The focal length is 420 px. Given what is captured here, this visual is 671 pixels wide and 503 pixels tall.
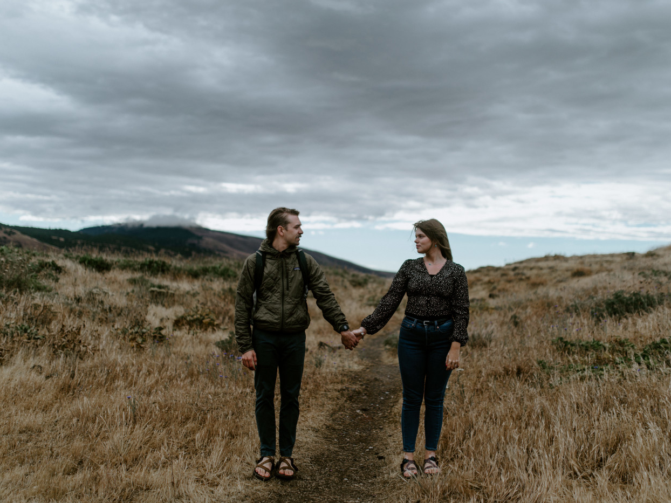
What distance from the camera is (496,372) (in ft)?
20.3

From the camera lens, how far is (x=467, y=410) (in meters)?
5.05

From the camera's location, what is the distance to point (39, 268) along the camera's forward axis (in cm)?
1169

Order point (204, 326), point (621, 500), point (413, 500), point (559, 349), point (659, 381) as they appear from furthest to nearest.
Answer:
point (204, 326) > point (559, 349) > point (659, 381) > point (413, 500) > point (621, 500)

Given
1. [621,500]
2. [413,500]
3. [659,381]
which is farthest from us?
[659,381]

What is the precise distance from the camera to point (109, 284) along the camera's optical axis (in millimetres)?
11915

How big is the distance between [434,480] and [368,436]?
1882 millimetres

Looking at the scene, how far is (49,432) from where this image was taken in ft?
14.6

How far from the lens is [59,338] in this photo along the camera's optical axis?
6.70 m

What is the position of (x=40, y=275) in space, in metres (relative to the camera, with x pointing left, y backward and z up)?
(7.77, -11.18, -0.65)

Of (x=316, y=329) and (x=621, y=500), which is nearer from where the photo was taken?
(x=621, y=500)

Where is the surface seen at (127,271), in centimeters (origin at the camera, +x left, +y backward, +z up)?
(699, -1417, -70)

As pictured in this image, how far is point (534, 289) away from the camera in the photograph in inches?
707

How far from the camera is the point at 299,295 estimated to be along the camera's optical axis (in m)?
4.13

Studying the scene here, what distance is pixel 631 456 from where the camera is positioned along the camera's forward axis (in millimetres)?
3362

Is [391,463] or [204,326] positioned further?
[204,326]

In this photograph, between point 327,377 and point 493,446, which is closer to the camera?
point 493,446

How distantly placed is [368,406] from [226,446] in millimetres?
2725

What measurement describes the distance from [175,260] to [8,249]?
6122mm

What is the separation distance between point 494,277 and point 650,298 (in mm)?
18695

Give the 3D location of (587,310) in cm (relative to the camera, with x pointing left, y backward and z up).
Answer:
(-567, -920, -134)

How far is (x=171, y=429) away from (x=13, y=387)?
2.18 meters

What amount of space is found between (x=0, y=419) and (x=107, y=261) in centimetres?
1114
